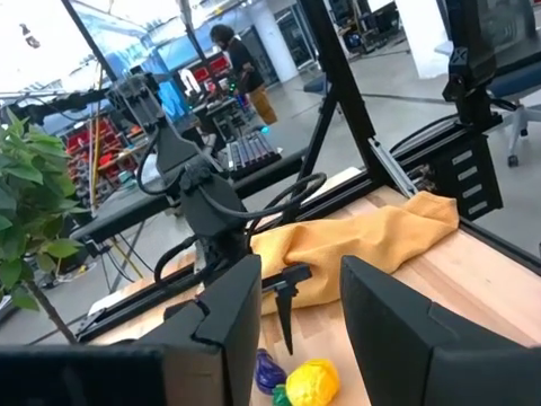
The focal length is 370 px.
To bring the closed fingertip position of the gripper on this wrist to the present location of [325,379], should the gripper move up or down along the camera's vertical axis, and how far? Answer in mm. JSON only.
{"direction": "down", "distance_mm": 186}

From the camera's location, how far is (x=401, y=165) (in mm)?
831

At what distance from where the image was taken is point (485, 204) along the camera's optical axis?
0.881 meters

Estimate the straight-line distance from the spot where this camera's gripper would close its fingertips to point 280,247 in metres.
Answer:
0.553

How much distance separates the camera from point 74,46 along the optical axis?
3.601m

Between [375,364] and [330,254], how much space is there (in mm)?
535

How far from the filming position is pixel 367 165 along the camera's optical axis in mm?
833

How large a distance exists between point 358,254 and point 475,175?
44.4 cm

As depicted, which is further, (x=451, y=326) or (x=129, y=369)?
(x=451, y=326)

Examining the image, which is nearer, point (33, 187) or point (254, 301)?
point (254, 301)

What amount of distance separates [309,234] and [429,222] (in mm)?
213

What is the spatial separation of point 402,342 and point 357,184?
0.823 m

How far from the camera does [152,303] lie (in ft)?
2.743

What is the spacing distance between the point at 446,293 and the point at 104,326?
2.358 ft

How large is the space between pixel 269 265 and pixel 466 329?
0.579 meters

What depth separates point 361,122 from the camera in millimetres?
792

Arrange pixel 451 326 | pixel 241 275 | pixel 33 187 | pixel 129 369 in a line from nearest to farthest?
pixel 129 369
pixel 451 326
pixel 241 275
pixel 33 187

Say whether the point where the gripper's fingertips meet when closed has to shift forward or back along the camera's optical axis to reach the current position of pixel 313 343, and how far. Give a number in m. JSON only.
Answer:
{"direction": "forward", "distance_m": 0.434}

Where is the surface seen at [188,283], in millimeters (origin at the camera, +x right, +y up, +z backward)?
(-186, -184, -831)

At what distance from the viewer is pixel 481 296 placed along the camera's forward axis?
1.628 feet

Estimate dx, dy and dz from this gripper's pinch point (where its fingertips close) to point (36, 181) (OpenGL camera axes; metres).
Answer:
(-0.251, 0.043, -0.264)

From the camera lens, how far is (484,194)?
2.870ft

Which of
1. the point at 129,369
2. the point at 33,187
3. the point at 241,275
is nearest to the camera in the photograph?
the point at 129,369

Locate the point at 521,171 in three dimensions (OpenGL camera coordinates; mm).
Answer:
(1567, 194, -2278)

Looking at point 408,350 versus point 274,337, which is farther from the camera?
point 274,337

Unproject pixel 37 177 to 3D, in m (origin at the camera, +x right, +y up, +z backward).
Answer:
(-0.242, 0.026, -0.375)

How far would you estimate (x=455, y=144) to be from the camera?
827 millimetres
